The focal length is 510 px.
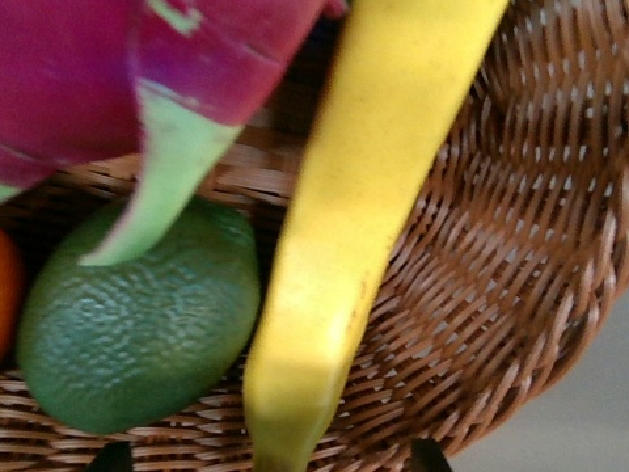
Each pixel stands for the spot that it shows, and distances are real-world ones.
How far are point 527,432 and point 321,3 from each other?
0.234 metres

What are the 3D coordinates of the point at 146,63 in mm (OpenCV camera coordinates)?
(-26, -27, 81)

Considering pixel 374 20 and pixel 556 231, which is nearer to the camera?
pixel 374 20

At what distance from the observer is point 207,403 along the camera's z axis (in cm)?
18.8

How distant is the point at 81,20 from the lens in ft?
0.251

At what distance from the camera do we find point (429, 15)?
0.359 feet

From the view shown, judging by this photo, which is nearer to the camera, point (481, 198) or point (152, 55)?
point (152, 55)

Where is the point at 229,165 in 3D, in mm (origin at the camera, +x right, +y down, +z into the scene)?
(-29, -24, 178)

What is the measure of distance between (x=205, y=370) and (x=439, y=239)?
96mm

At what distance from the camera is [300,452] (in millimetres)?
141

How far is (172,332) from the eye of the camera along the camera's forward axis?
0.139 meters

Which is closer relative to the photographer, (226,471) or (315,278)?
(315,278)

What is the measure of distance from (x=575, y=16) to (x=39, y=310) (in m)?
0.165

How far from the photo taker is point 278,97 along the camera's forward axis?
170 millimetres

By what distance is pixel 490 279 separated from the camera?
0.166 meters

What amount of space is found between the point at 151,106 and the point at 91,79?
10mm

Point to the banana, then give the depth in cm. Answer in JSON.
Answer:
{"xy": [370, 172], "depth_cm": 13.1}

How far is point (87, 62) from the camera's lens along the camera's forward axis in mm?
81
